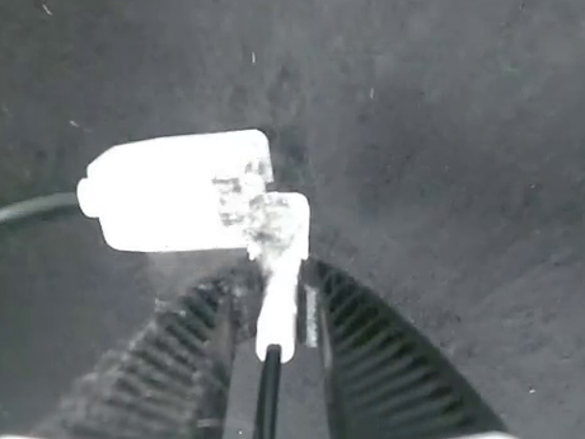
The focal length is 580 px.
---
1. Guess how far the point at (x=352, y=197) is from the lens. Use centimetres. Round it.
Roughly 18 centimeters.
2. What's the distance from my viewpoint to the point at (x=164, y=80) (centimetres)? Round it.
Depth: 17 centimeters.
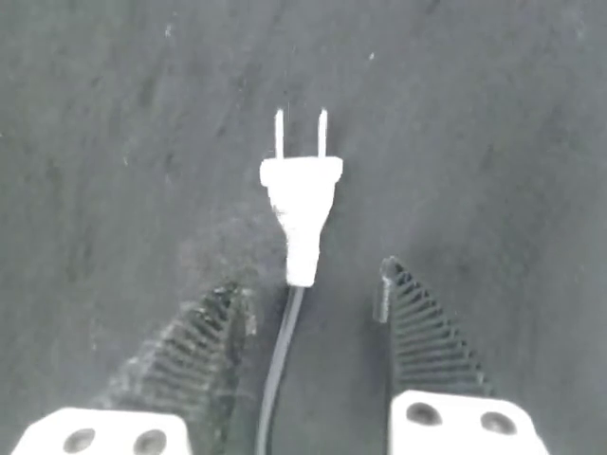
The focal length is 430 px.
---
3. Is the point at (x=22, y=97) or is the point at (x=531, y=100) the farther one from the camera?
The point at (x=531, y=100) lies farther out.
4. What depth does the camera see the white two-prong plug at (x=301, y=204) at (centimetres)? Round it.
Close to 13 centimeters.
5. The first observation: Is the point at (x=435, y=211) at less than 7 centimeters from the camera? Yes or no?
no
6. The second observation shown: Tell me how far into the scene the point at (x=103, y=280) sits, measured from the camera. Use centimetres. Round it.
14 centimeters.
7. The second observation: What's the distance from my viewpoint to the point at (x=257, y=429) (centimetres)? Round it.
Roughly 15 centimeters from the viewpoint.
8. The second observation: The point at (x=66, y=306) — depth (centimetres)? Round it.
Close to 14 centimeters.
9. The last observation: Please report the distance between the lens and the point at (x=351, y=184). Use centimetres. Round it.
The depth is 14 centimeters.
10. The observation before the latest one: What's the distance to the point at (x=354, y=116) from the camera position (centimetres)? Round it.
That's 17 centimeters.
